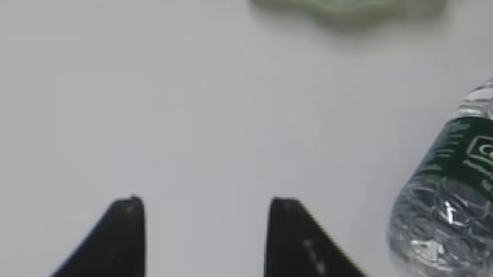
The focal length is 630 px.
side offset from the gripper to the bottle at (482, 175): 156 millimeters right
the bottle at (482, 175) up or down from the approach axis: down
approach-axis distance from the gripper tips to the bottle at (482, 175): 207 millimeters
